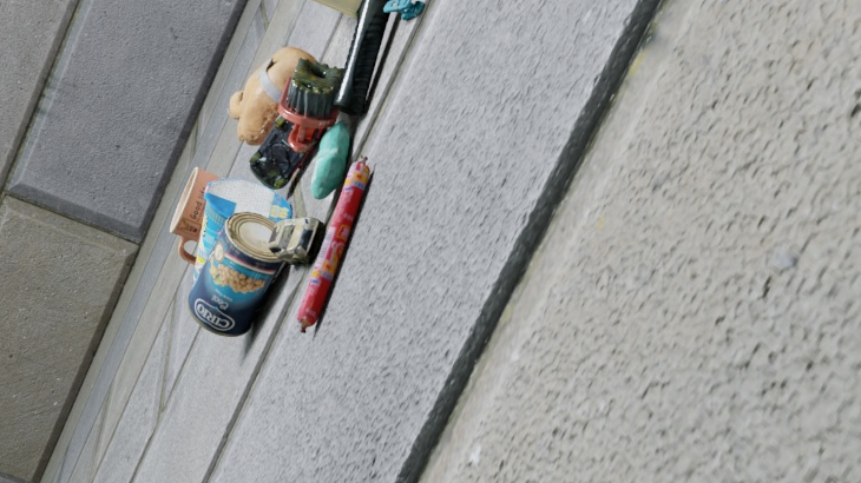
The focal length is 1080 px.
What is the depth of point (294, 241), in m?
1.00
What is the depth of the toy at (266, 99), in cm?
138.1
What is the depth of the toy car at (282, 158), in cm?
121.8
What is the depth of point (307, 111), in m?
1.06
